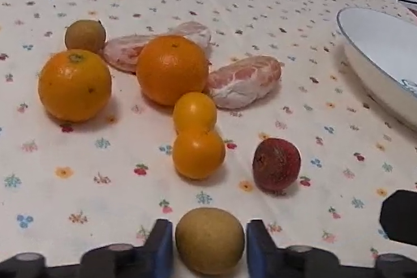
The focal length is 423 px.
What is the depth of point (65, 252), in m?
0.15
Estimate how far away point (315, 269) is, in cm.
9.5
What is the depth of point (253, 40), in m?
0.35
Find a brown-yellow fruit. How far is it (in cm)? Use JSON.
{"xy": [210, 248], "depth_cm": 14.8}
